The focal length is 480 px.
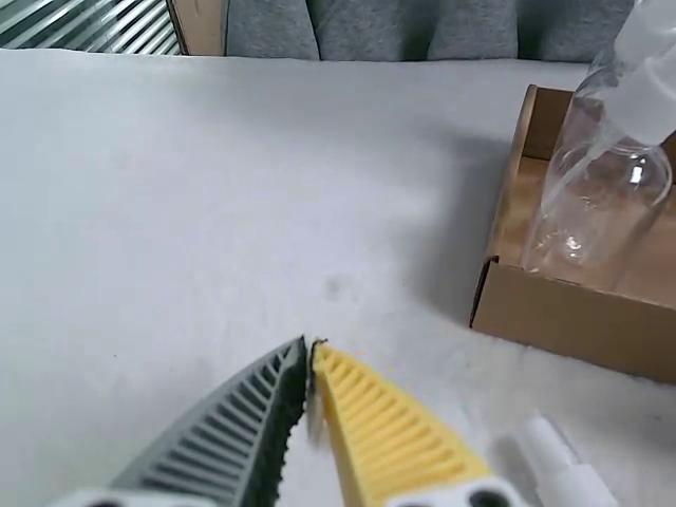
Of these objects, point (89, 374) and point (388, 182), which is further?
point (388, 182)

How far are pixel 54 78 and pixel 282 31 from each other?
205 millimetres

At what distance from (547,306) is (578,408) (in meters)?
0.044

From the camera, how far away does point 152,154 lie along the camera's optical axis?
337 mm

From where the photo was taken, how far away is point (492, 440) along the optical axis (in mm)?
191

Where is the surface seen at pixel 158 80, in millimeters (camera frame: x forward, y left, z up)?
(413, 154, 151)

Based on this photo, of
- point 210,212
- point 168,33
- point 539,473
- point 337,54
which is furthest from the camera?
point 168,33

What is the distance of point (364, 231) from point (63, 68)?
346 millimetres

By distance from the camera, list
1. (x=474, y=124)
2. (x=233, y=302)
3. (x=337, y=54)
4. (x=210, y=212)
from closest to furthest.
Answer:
1. (x=233, y=302)
2. (x=210, y=212)
3. (x=474, y=124)
4. (x=337, y=54)

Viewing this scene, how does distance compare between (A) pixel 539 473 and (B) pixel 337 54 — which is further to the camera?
(B) pixel 337 54

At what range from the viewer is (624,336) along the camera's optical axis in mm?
197

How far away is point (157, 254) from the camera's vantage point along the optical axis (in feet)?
0.883

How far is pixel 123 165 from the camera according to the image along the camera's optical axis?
32.8 centimetres

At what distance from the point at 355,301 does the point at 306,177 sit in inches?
4.25

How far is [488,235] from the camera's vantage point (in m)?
0.273

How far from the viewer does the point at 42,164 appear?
1.087 feet

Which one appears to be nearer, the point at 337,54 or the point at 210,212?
the point at 210,212

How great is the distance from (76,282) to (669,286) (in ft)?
1.003

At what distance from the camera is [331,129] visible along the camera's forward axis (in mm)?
355

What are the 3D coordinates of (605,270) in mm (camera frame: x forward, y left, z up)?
(235, -131, -7)

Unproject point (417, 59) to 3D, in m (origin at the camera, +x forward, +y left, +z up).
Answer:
(0.433, -0.072, 0.178)

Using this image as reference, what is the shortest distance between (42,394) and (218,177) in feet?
0.533

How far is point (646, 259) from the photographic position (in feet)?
0.828
